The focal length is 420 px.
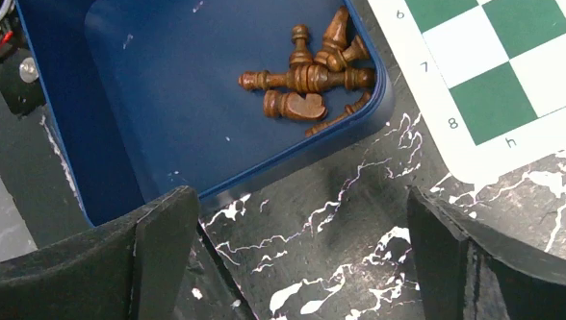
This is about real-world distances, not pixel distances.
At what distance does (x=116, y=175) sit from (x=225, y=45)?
111 mm

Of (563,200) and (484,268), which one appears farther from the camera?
(563,200)

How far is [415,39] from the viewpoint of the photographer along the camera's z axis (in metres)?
0.24

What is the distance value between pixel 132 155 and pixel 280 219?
117 mm

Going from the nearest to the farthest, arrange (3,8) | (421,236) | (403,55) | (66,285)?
1. (66,285)
2. (421,236)
3. (403,55)
4. (3,8)

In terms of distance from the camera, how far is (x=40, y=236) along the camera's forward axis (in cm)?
32.8

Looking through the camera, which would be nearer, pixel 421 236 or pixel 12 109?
pixel 421 236

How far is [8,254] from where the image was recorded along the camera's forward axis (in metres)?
0.34

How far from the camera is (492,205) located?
0.737 feet

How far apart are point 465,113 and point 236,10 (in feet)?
0.54

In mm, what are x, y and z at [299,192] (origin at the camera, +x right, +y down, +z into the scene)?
(11, 20, 263)

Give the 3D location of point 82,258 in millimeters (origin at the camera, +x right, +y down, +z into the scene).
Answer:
(-39, 19, 87)

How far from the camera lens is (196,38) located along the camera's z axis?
0.29 metres

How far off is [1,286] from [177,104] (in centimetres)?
23.9

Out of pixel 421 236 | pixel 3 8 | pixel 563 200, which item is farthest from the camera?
pixel 3 8

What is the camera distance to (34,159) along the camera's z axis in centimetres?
33.5

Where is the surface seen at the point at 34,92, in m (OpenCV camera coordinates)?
(-0.189, -0.052, 0.334)

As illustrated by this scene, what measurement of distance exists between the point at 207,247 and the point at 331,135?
0.13 metres

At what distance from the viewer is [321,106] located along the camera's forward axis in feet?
0.81

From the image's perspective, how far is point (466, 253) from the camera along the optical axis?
0.09 meters

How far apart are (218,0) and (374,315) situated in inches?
8.99

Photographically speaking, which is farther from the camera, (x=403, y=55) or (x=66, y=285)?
(x=403, y=55)

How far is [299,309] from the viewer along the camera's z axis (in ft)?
0.85
